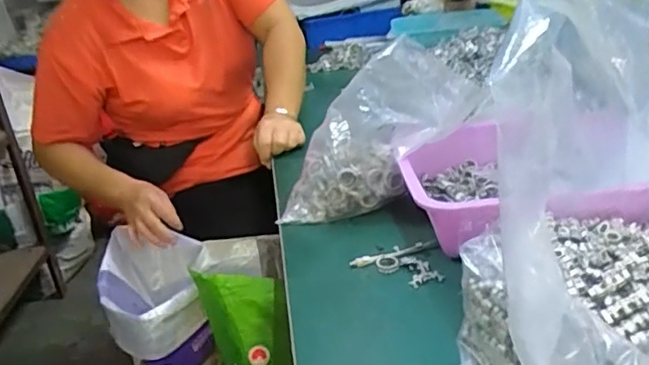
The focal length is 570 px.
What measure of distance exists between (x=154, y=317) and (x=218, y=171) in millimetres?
389

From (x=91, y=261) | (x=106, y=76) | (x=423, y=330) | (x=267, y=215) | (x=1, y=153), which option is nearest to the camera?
(x=423, y=330)

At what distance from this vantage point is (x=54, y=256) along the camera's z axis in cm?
180.7

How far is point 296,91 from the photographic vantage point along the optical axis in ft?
4.18

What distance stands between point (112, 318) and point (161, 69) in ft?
1.38

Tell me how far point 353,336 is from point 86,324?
1445 millimetres

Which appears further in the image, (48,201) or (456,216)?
(48,201)

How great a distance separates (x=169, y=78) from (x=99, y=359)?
0.93 m

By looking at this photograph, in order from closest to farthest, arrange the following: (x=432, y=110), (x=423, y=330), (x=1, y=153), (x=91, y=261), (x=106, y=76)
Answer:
1. (x=423, y=330)
2. (x=432, y=110)
3. (x=106, y=76)
4. (x=1, y=153)
5. (x=91, y=261)

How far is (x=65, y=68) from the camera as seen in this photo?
3.019 feet

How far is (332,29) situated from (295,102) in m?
0.34

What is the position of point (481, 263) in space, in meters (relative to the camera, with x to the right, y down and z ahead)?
(0.120, 0.062, 0.436)

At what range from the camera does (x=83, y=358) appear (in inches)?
62.18

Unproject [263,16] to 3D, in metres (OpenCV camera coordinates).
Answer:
(-0.113, -0.308, 1.056)

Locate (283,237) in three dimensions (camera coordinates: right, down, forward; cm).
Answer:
(-5.0, 6.6, 68.3)

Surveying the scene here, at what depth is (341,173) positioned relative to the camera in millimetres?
680

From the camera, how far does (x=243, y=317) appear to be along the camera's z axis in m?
0.76

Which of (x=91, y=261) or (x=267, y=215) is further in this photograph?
(x=91, y=261)

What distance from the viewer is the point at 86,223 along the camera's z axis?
6.532 ft

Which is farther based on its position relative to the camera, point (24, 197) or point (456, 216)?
point (24, 197)

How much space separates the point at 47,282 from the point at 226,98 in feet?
3.72

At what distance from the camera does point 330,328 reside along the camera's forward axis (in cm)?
51.1

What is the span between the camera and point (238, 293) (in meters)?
0.76
